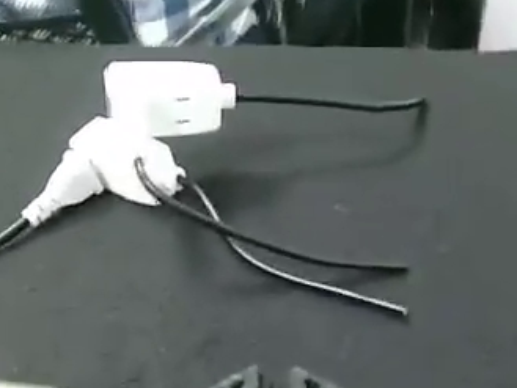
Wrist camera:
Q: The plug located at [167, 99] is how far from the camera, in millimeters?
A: Around 321 millimeters
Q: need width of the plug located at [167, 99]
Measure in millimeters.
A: Around 33 millimeters
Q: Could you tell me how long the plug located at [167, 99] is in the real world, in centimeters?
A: Around 5.8 centimeters
